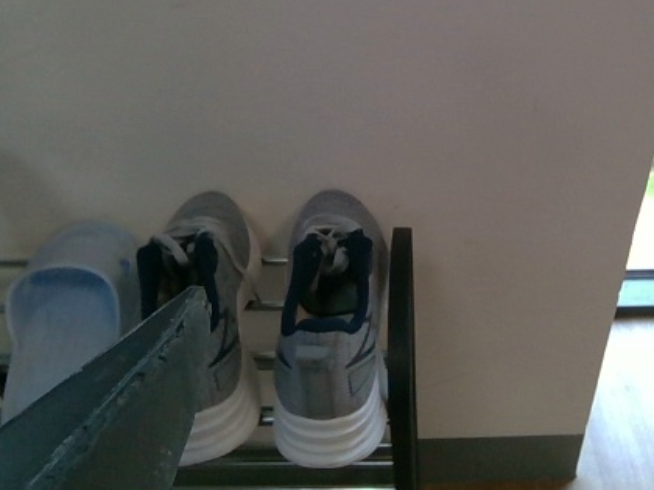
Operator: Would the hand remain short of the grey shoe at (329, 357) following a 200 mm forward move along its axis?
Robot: yes
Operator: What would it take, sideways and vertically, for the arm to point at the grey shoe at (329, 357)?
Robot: 74 mm to the left and 280 mm down
